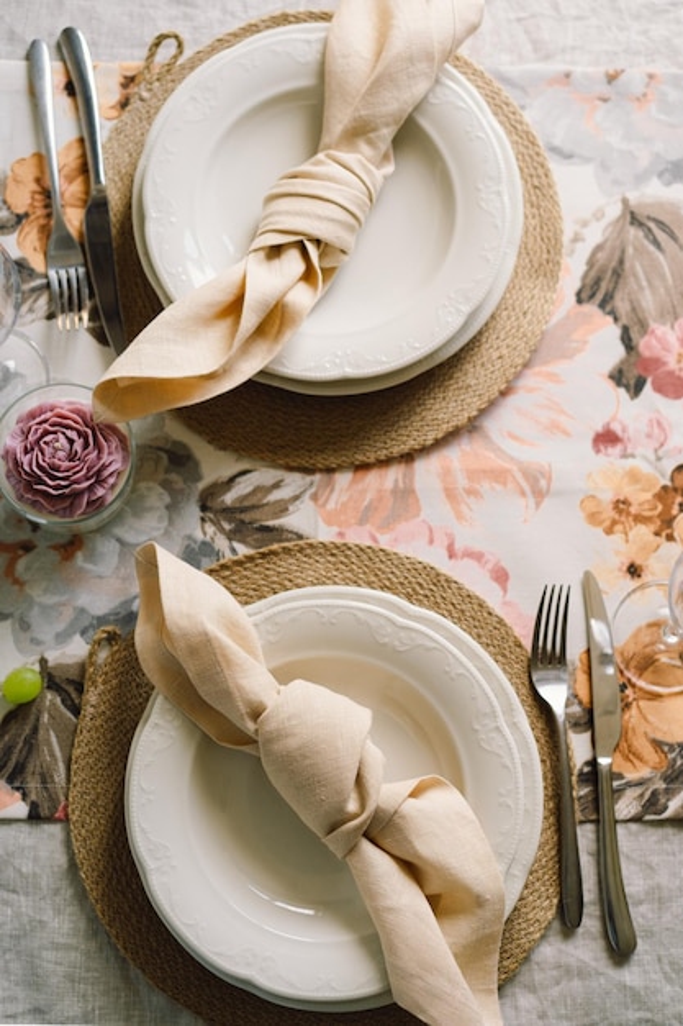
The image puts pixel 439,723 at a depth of 97 centimeters.
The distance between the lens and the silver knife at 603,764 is 100 centimeters.
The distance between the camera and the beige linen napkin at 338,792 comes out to 92 centimeters.
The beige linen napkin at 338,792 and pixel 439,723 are 9 centimeters apart.
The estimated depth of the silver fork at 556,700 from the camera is 100 centimeters.
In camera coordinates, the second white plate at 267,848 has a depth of 97 centimeters.
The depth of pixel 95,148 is 106 centimeters.
